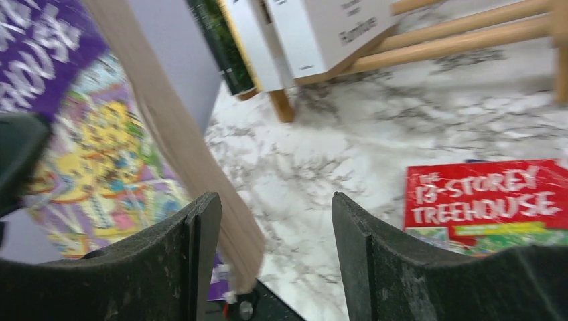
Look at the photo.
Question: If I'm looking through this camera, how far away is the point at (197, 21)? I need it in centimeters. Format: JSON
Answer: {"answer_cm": 35.4}

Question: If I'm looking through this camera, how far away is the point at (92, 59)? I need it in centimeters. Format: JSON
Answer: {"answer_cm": 13.3}

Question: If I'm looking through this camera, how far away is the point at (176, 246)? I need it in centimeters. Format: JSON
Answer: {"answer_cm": 8.9}

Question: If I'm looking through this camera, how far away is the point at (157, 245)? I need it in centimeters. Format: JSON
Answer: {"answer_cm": 8.1}

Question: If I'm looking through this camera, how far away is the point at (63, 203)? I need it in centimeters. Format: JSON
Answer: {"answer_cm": 17.6}

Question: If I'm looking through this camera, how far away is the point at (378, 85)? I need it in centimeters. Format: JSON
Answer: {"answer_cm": 39.5}

